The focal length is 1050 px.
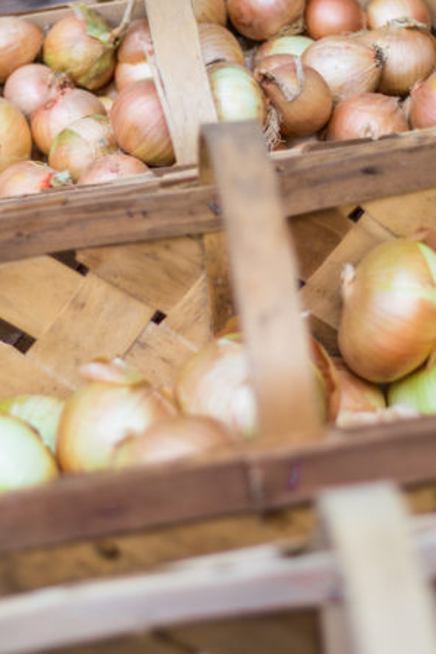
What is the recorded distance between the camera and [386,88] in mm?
1198

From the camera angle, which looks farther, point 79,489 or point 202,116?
point 202,116

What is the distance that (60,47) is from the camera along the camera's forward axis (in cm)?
117

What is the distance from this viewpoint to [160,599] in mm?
611

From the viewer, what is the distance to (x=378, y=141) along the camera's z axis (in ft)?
2.96

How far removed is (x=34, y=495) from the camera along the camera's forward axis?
647mm

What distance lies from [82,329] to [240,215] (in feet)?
0.95

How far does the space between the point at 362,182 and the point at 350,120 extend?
216mm

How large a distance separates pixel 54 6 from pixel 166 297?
0.45m

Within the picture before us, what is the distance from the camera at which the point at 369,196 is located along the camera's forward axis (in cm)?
92

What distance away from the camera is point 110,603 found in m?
0.61

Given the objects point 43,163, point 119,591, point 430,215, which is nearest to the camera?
point 119,591

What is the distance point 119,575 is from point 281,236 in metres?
0.24

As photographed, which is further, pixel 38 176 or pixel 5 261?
pixel 38 176

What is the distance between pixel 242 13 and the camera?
1.21 metres

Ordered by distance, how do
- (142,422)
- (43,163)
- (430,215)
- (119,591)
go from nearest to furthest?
(119,591)
(142,422)
(430,215)
(43,163)

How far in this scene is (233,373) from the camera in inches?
32.4

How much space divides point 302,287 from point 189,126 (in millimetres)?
189

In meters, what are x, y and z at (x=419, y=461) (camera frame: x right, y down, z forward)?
(0.13, 0.08, 0.68)

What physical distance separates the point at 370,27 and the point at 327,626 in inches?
31.1

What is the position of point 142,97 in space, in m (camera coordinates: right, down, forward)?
(-0.08, -0.23, 1.04)

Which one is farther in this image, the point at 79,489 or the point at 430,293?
the point at 430,293

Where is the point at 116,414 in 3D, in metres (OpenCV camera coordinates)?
(-0.08, 0.07, 0.81)
